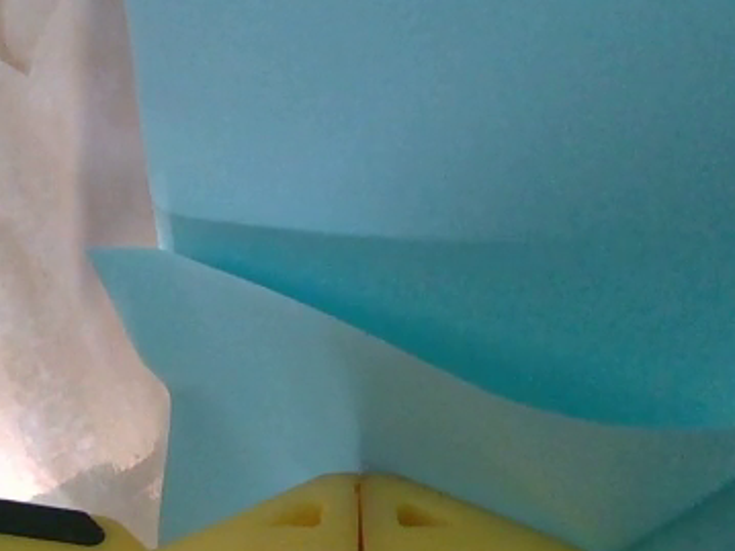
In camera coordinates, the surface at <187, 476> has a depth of 13 cm.
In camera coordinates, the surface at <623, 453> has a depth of 7 cm.
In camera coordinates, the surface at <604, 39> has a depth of 6 cm.
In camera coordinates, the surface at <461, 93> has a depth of 7 cm.
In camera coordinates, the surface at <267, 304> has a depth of 10 cm.
